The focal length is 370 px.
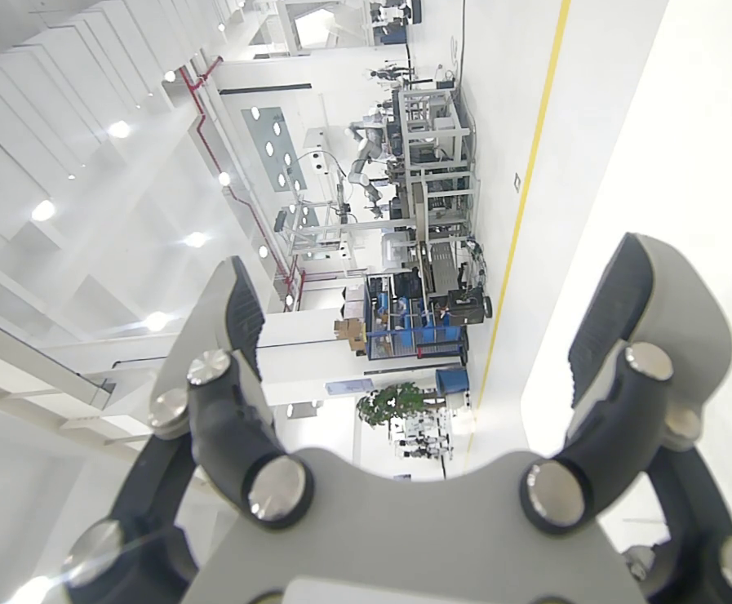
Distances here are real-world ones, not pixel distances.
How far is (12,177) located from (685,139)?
4.85 meters

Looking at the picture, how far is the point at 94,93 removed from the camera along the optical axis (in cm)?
406.2

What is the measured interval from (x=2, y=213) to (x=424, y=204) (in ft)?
12.82

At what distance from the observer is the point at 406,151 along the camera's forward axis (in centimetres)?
385.0

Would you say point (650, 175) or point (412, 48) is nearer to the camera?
point (650, 175)

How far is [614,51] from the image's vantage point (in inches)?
46.41

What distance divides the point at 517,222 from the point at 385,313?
3782 millimetres

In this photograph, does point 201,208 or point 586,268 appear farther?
point 201,208

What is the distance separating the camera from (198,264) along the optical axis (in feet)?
22.50

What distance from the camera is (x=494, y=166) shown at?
3.13 meters

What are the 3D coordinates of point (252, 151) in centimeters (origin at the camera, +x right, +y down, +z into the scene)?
(-239.9, -328.0, 772.1)

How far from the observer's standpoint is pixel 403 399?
6.73 meters

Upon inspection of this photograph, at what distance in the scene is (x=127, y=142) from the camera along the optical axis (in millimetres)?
5385

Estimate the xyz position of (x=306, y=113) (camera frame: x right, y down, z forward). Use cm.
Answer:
(-123.7, -395.2, 721.1)

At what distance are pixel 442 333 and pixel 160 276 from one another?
15.307 ft

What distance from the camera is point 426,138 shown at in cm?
376.2

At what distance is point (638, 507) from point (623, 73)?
59.94 inches

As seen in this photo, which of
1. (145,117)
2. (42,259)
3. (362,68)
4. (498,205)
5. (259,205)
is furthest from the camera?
(259,205)

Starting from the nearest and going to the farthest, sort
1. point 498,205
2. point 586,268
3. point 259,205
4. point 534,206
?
point 586,268 → point 534,206 → point 498,205 → point 259,205

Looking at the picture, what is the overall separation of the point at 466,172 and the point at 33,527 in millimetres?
6083

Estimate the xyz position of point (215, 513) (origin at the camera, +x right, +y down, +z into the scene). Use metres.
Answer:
(-2.564, 3.621, 7.886)

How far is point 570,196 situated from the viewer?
5.839ft

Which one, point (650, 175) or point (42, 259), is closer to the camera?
point (650, 175)
